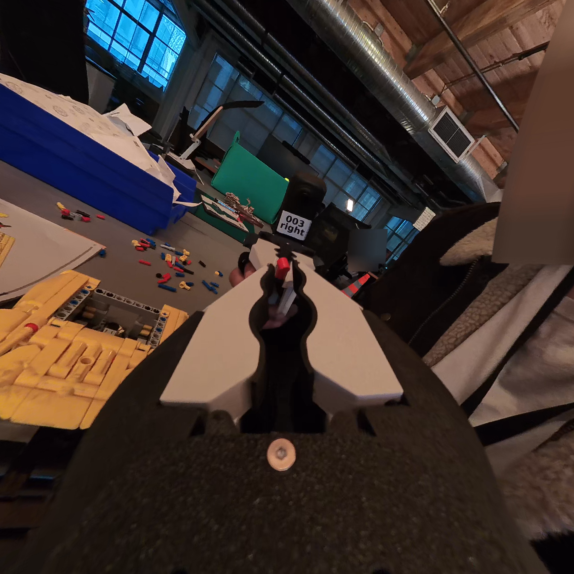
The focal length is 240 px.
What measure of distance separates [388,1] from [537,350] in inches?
185.16

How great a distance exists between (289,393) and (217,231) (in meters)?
0.564

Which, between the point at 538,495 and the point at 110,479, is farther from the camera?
the point at 538,495

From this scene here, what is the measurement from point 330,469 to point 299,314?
0.304 meters

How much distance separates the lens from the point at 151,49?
4975 mm

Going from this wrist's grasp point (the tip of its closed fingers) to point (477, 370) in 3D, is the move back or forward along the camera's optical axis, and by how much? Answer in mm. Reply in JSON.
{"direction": "forward", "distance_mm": 90}

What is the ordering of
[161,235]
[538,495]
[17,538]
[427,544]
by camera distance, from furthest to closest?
[161,235], [538,495], [17,538], [427,544]

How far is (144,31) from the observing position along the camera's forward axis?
4804 mm

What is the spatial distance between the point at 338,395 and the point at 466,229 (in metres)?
0.322

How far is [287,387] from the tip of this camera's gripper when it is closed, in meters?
0.196

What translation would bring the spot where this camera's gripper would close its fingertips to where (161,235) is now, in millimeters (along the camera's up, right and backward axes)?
(86, -247, -321)

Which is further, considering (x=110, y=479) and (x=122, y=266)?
(x=122, y=266)

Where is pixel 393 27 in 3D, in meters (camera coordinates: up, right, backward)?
(3.479, 1.436, -3.235)

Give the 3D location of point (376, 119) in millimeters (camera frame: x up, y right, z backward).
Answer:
(3050, 1633, -4391)

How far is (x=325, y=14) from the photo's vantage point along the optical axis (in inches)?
104.12

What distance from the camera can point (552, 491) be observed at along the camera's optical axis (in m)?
0.158

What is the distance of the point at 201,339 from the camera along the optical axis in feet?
0.267

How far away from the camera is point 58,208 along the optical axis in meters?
0.348

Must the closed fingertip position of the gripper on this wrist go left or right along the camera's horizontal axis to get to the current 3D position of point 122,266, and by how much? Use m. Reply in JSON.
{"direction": "left", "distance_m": 0.224}

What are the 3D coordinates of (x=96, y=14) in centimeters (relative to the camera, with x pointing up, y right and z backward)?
(503.2, -351.8, -445.2)

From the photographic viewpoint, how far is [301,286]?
4.79 inches

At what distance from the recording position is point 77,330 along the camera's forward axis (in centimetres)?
14.5

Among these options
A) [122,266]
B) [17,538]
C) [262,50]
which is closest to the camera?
[17,538]

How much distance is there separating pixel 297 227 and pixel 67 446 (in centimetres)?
27.4

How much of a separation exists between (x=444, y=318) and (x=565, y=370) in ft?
0.333

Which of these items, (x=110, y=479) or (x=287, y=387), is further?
(x=287, y=387)

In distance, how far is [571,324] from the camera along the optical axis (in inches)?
7.99
